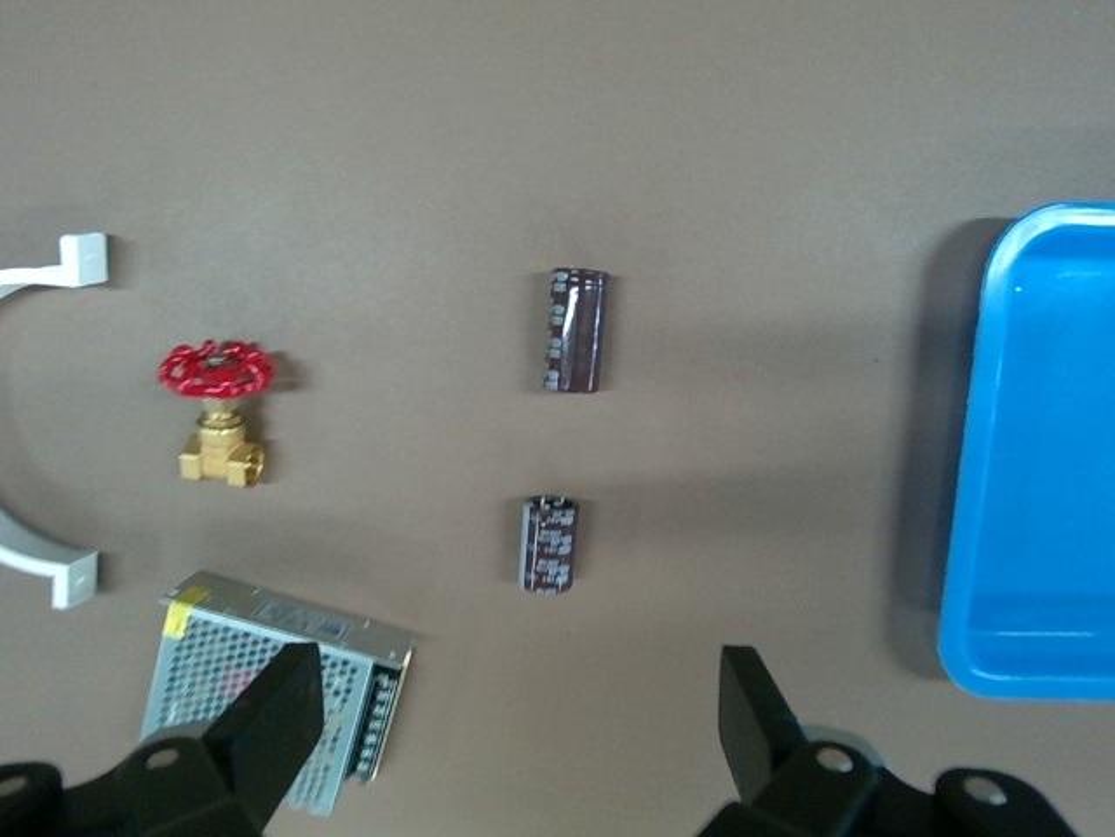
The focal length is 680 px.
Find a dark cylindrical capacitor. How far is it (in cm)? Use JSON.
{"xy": [579, 292], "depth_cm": 33.3}
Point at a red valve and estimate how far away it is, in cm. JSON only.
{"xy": [230, 370], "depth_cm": 33.0}
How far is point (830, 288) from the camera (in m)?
0.361
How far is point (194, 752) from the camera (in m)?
0.106
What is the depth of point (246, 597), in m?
0.374
